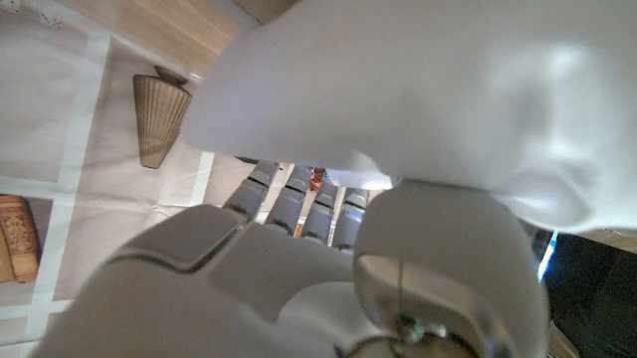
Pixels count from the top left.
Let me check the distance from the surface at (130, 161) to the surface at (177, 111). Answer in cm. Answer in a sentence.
The direct distance between the surface at (130, 161) and the surface at (177, 111) works out to 9.1 cm.

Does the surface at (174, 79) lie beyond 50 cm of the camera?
Nope.

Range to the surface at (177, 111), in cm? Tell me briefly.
The depth of the surface at (177, 111) is 33.4 cm.

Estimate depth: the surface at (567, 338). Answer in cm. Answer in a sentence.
The camera is separated from the surface at (567, 338) by 101.8 cm.

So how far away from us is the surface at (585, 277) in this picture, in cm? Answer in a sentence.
The camera is separated from the surface at (585, 277) by 110.4 cm.

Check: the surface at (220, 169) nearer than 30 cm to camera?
Nope.

